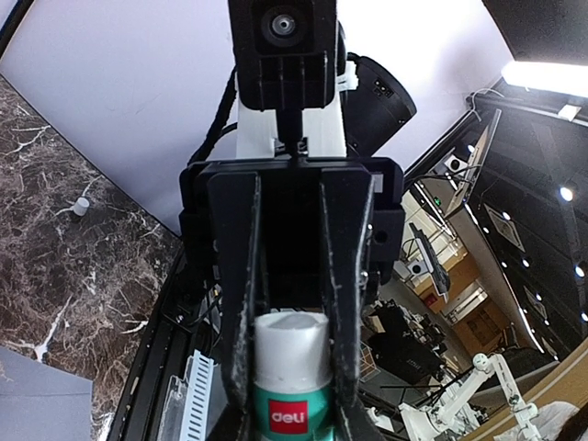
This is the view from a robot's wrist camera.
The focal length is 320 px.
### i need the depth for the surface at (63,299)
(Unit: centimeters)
33.7 cm

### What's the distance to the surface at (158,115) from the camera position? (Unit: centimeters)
62.9 cm

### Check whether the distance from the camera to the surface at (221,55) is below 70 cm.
yes

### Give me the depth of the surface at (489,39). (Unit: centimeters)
58.1 cm

